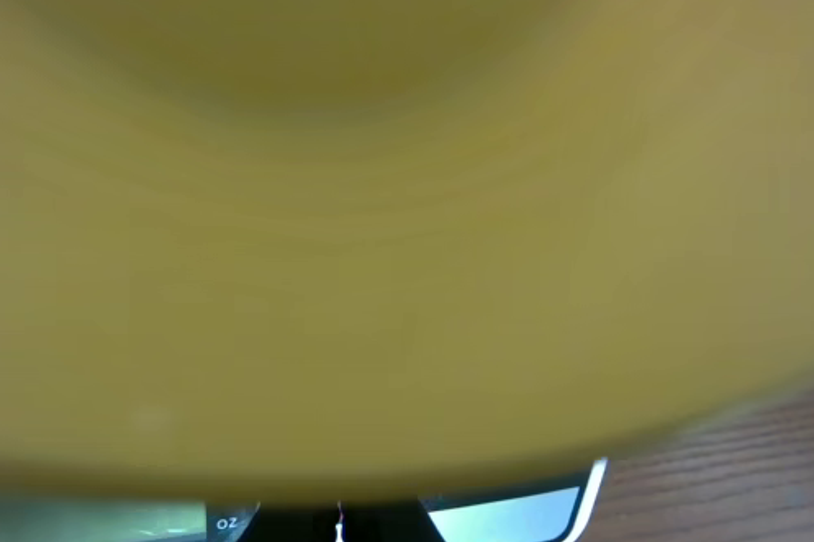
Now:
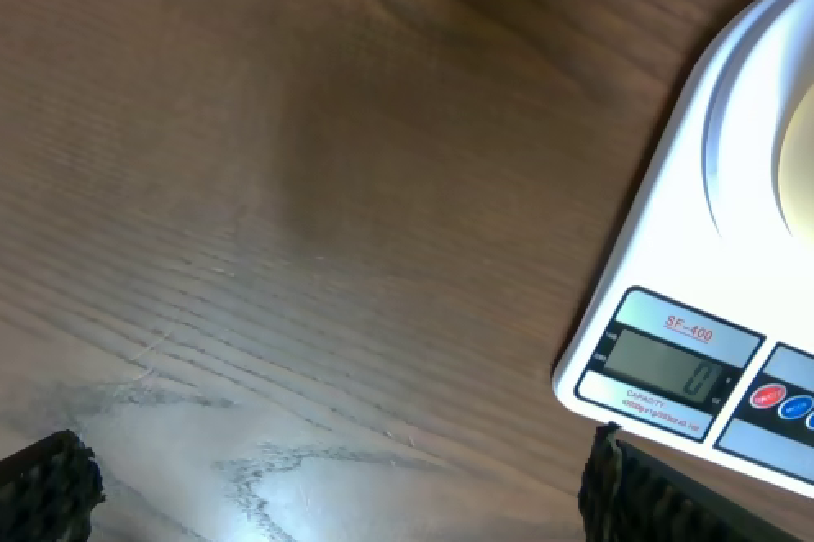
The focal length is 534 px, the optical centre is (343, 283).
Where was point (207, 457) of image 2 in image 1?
out of view
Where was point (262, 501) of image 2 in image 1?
out of view
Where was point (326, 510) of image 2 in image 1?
out of view
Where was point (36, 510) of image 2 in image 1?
on the gripper
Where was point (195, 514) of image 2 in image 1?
out of view
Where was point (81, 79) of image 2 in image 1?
out of view
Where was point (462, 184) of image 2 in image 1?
out of view
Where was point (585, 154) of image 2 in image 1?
out of view
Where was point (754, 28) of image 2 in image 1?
out of view
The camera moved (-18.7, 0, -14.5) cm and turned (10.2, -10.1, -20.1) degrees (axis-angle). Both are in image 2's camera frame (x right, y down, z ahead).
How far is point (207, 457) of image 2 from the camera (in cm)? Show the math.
In image 1: out of view, so can't triangulate
Depth by eye ~ 24.5 cm
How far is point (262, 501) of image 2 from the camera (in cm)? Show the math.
In image 1: out of view, so can't triangulate
Depth by eye ~ 24.9 cm
